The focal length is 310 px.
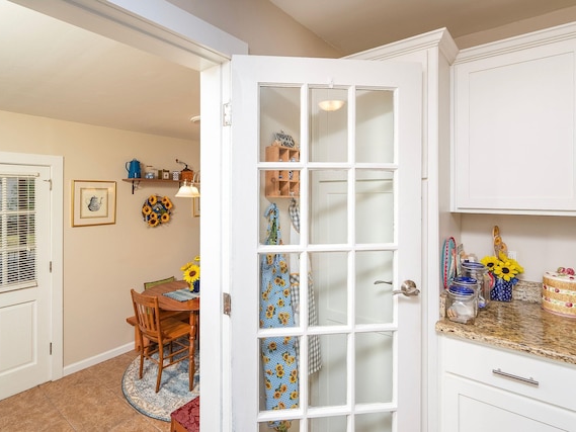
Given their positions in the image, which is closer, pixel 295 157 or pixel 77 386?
pixel 295 157

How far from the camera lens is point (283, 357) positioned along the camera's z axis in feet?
4.41

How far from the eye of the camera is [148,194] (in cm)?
379

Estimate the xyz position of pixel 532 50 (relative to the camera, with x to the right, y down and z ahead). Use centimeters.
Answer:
(111, -75, 144)

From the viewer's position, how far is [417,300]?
1.38 metres

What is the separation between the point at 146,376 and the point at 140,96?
2.65m

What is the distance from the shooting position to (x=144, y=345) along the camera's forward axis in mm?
3149

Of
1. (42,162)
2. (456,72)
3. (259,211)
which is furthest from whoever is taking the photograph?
(42,162)

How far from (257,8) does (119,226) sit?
3022 mm

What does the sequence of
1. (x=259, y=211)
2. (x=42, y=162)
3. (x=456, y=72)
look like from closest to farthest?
1. (x=259, y=211)
2. (x=456, y=72)
3. (x=42, y=162)

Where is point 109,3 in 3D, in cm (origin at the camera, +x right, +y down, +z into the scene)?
(-50, -60, 85)

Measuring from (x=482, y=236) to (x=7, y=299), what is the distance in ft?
12.8

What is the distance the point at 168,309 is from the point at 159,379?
0.65 m

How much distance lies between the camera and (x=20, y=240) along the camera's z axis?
9.28ft

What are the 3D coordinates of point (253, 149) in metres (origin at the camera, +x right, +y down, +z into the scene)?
(-0.14, -0.27, 1.22)

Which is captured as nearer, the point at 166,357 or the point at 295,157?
the point at 295,157

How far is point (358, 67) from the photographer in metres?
1.31

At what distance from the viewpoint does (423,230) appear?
1.43 m

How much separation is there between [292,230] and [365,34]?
1284mm

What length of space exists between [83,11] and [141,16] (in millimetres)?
153

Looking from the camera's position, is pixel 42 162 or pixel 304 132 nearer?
pixel 304 132

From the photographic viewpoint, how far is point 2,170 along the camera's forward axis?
2.65 m

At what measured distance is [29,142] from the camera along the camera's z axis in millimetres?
2806
